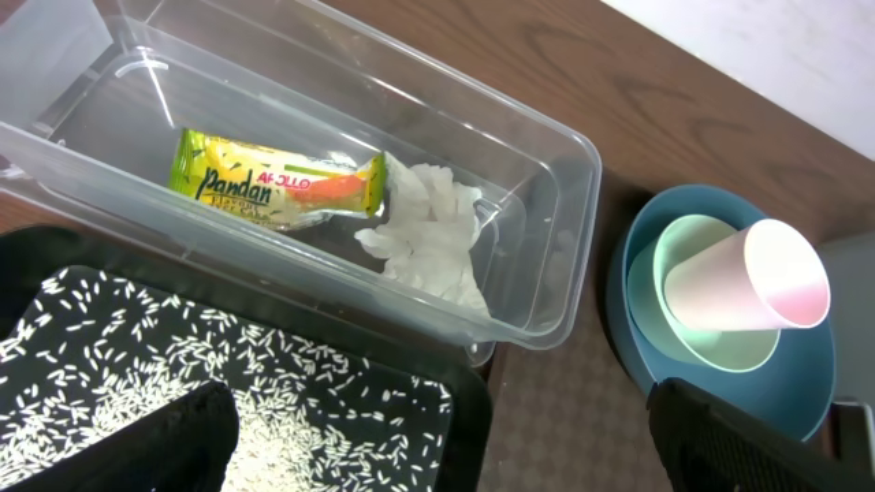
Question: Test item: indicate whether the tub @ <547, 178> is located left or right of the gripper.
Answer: right

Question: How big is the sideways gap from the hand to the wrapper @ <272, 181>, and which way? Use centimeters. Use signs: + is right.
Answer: -10.9

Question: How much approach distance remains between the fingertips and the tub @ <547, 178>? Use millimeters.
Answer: 209

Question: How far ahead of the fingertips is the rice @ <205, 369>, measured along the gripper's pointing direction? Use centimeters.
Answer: 12.5

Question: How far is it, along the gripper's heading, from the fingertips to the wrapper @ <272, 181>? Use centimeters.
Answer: 20.7

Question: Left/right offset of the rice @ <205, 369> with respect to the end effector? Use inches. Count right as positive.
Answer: -5.3

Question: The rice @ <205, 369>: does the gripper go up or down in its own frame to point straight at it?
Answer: down

